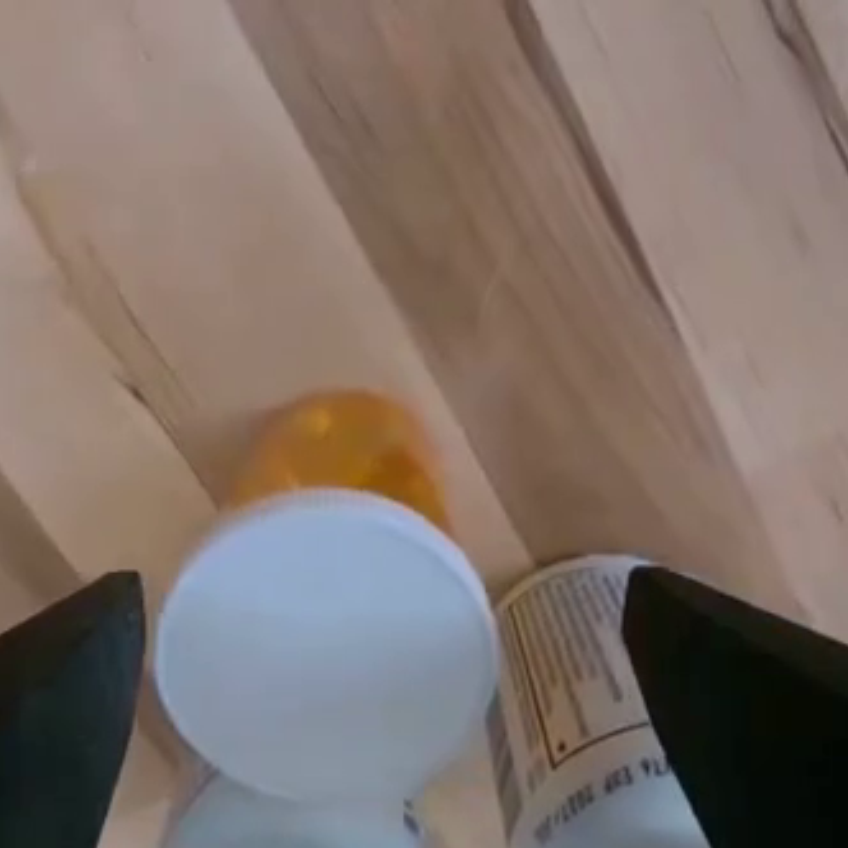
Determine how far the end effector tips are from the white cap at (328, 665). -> The white cap at (328, 665) is located 1.3 centimetres from the end effector's fingertips.
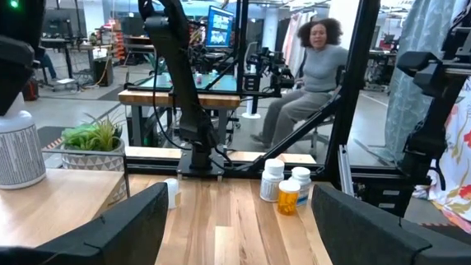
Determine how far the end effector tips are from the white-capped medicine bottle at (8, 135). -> The white-capped medicine bottle at (8, 135) is located 37.9 centimetres from the end effector's fingertips.
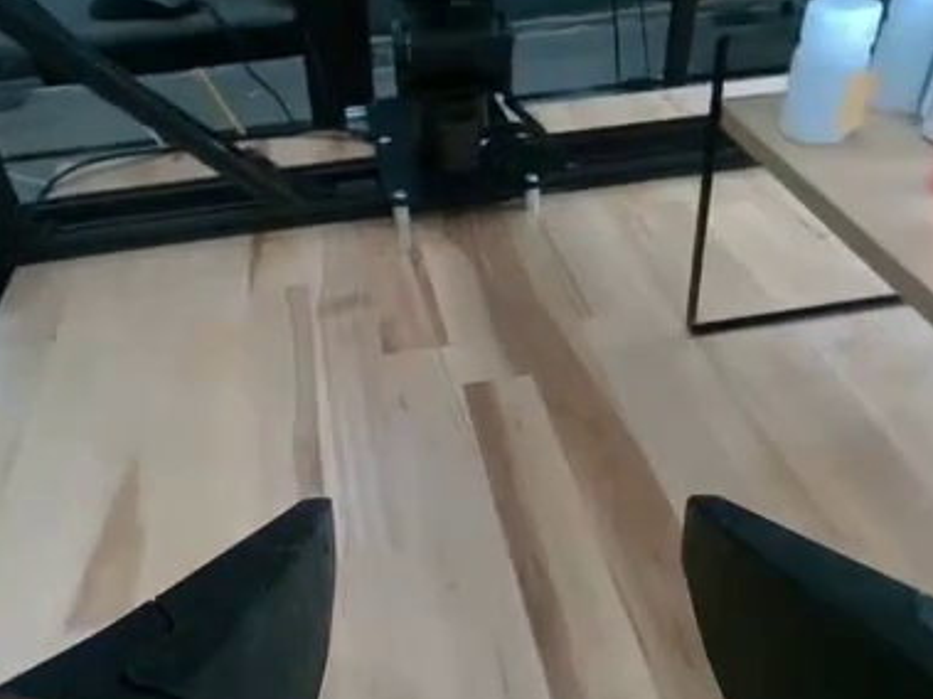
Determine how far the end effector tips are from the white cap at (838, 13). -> The white cap at (838, 13) is located 34.5 centimetres from the end effector's fingertips.
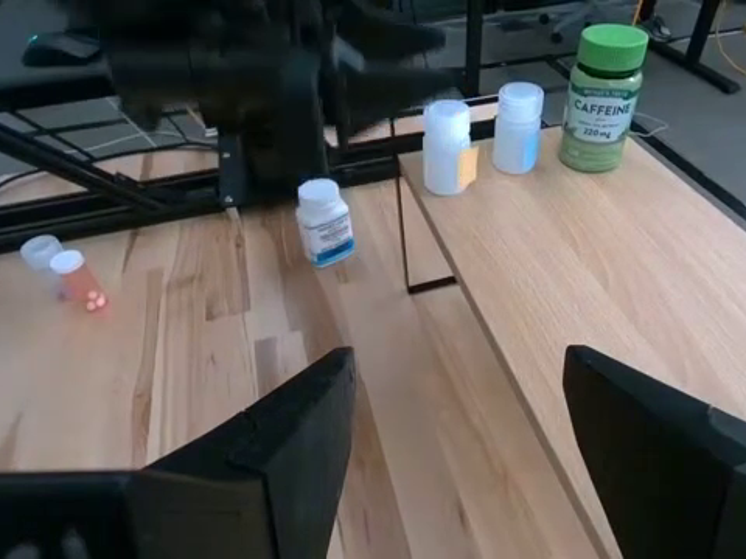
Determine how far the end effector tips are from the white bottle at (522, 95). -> The white bottle at (522, 95) is located 28.9 centimetres from the end effector's fingertips.
